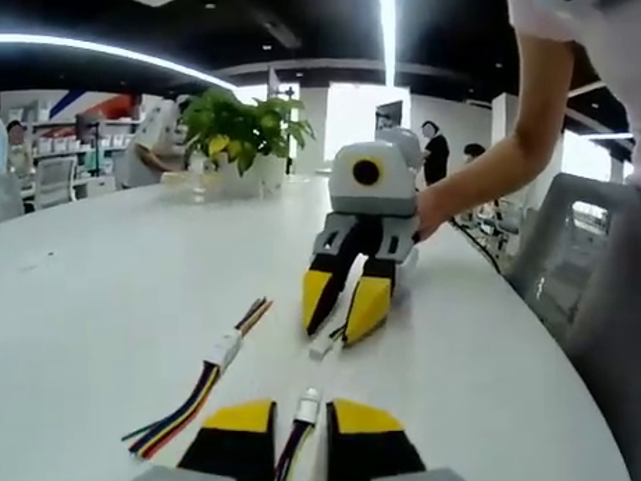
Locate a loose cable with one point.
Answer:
(198, 394)

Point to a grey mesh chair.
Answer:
(559, 268)

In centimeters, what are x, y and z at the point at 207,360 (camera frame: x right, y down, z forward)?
(-6.0, 6.4, 13.9)

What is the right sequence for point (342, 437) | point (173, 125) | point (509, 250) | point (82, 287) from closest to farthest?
1. point (342, 437)
2. point (82, 287)
3. point (173, 125)
4. point (509, 250)

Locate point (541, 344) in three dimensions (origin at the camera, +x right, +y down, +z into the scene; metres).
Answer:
(0.188, 0.081, 0.183)

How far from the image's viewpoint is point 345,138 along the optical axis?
5.311m

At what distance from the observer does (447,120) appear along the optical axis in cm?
487.1

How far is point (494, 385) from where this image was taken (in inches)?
5.55

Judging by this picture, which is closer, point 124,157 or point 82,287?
point 82,287

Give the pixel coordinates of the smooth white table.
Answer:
(32, 338)

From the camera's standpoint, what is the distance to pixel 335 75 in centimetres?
510.9

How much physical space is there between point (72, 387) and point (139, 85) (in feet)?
21.635

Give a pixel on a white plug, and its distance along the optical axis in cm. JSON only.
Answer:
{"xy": [321, 348], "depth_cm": 17.0}

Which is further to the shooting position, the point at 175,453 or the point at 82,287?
the point at 82,287

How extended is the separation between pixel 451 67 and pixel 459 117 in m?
1.158

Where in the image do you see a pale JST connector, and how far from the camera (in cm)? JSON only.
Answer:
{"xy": [307, 402], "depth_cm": 12.7}

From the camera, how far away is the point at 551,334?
0.660ft

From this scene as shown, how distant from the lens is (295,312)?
0.219 metres

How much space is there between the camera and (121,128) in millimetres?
4492

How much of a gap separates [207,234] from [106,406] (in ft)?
1.099

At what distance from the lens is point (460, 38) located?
119.51 inches

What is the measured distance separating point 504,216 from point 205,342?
12.581 ft
